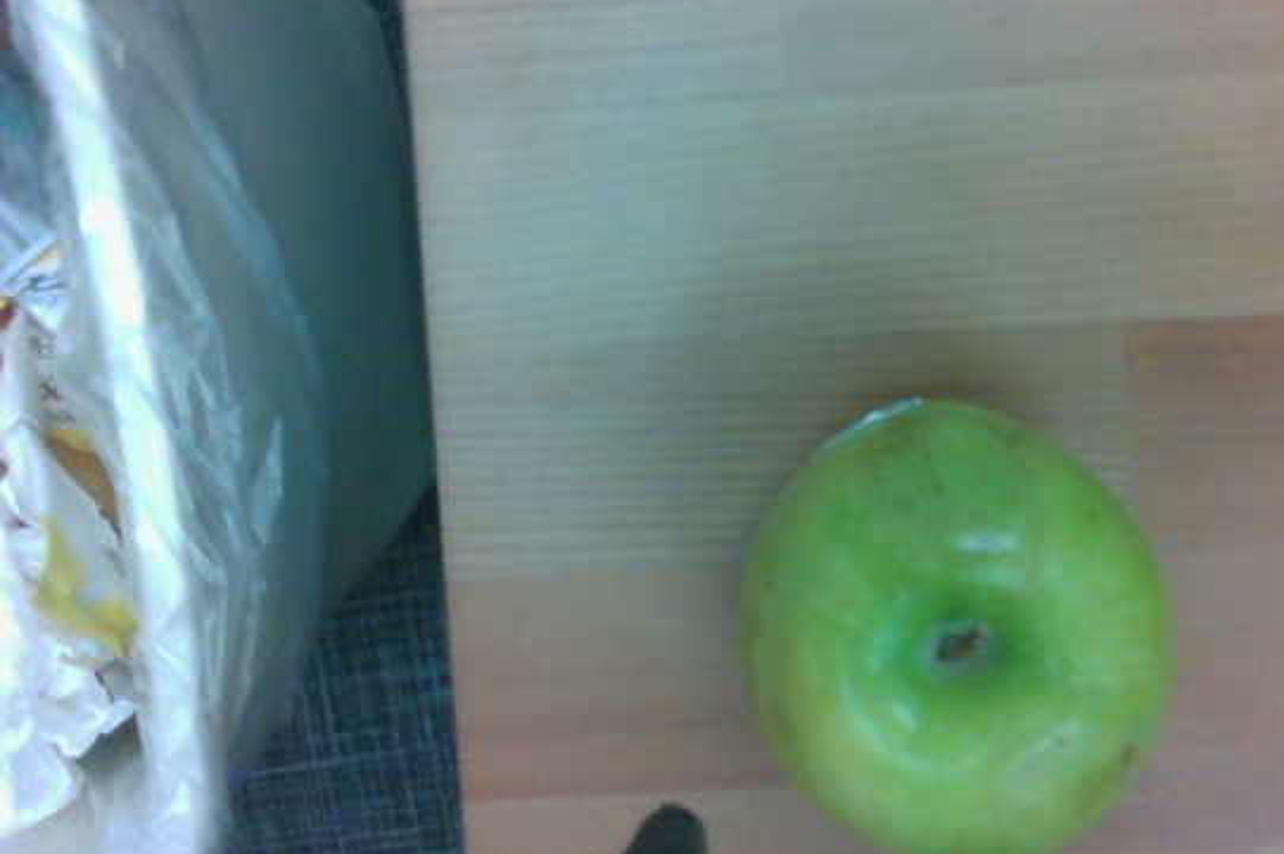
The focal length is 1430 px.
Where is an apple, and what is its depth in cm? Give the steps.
Position in the image: (957, 646)
Edge pixels: (776, 505), (1135, 774)
Apparent size = sqrt((1135 - 776)^2 + (774 - 505)^2) = 449 px
Real size ≈ 6.6 cm
Depth = focal length * real size / apparent size = 1430 * 6.6 / 449 = 21.0 cm
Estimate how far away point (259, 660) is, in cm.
38.2
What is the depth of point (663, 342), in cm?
26.5
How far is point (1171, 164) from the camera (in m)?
0.26
